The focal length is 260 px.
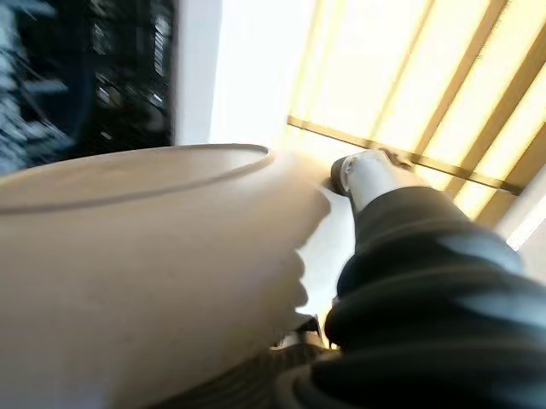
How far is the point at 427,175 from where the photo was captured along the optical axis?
84.2 centimetres
